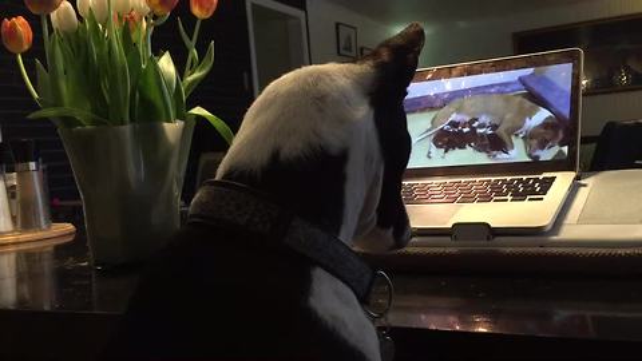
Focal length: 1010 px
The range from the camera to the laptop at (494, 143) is 153.3 cm.
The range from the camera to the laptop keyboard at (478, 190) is 141.4 cm.
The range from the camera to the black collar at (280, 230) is 105.2 cm.
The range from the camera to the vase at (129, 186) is 137.6 cm.
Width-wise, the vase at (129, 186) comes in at 19.4 cm.
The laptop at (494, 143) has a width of 37.3 cm.
